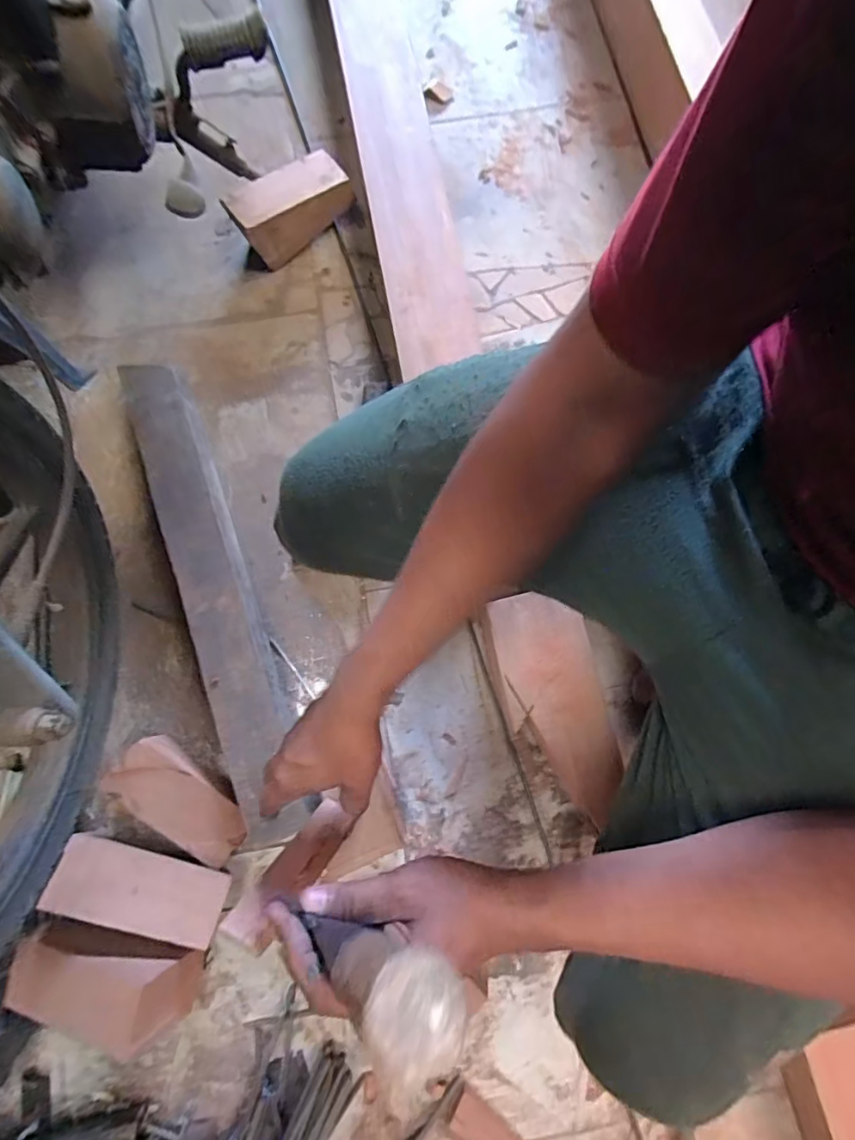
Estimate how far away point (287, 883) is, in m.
0.455
